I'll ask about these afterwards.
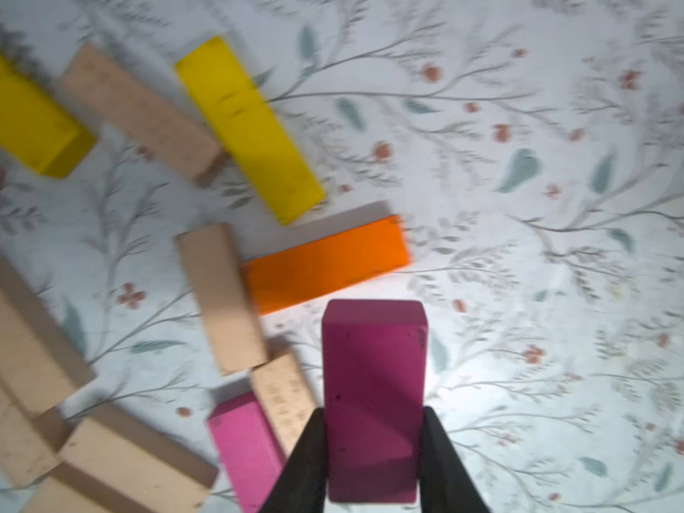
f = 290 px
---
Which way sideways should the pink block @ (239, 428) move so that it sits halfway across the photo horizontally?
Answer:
right
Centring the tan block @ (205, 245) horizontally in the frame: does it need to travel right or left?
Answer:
right
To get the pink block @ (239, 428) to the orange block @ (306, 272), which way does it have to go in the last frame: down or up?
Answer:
up
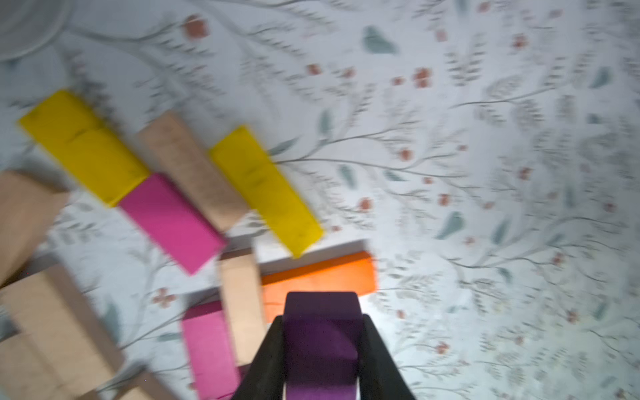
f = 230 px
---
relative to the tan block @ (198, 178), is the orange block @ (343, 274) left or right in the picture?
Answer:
right
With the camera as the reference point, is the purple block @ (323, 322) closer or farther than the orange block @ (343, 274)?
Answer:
closer
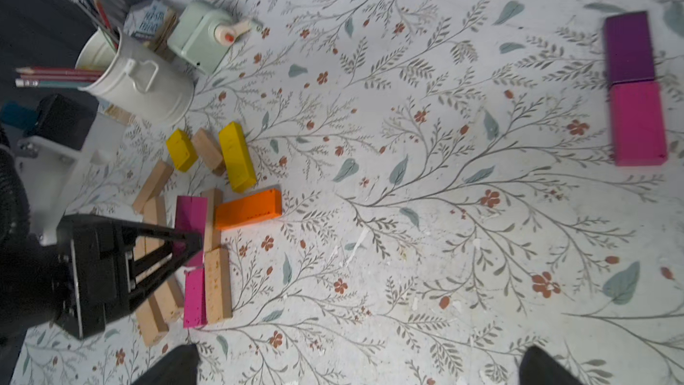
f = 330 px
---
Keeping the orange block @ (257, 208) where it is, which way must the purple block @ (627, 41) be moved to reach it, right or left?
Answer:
left
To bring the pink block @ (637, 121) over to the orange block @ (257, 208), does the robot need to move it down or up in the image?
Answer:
down
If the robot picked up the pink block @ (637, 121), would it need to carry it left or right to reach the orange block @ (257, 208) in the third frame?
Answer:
left
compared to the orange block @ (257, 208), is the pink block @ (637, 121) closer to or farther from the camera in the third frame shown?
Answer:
closer
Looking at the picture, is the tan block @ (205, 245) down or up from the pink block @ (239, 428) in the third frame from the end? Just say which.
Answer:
up
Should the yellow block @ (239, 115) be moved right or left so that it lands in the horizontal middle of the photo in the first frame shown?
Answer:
right
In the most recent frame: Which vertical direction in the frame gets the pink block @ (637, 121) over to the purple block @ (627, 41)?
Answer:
up
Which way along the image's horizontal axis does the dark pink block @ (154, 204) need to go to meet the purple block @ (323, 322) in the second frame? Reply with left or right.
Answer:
right
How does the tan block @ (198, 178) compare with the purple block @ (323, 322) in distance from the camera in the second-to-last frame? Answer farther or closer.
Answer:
farther
